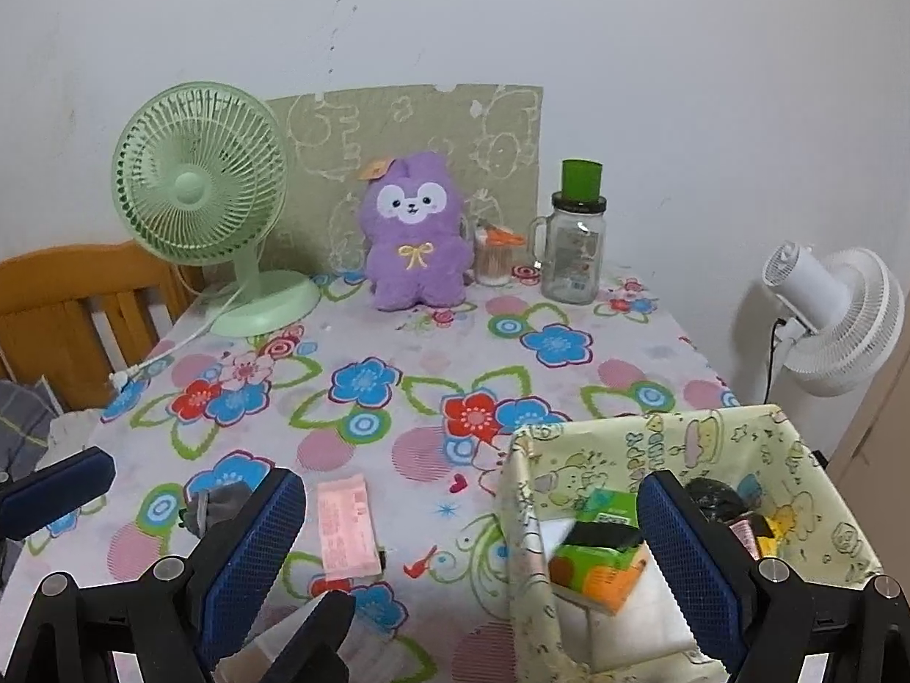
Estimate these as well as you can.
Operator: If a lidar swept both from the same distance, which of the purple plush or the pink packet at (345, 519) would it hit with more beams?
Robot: the purple plush
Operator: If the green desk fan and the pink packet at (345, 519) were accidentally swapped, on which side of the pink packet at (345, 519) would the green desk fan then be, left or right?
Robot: right
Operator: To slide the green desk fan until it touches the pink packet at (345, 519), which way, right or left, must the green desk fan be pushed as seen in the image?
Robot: right
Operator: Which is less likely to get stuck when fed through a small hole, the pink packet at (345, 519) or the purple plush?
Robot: the pink packet
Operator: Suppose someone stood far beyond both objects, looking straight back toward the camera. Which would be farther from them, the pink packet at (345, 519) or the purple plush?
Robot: the pink packet
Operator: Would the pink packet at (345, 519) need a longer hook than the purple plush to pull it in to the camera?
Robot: no
